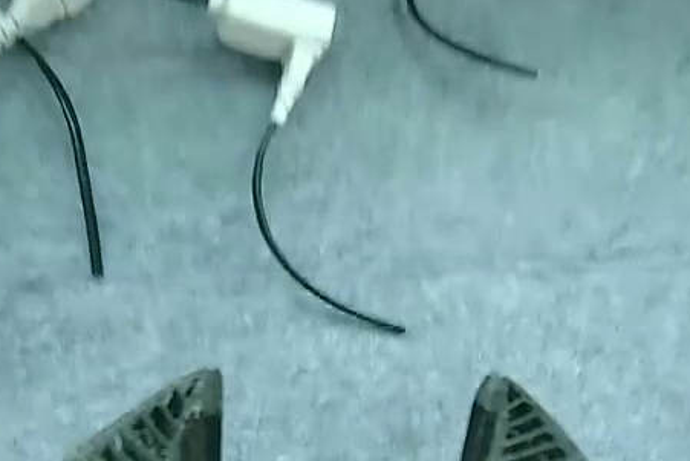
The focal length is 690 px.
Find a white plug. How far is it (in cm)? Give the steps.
Position in the image: (274, 23)
Opposite edges: (208, 7), (311, 68)
Apparent size = √((311 − 208)² + (68 − 7)²) = 120 px
Physical size ≈ 5.5 cm
Distance = focal length × physical size / apparent size = 690 × 5.5 / 120 = 31.6 cm
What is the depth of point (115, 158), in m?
0.326
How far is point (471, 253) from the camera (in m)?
0.313
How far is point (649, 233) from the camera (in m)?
0.312
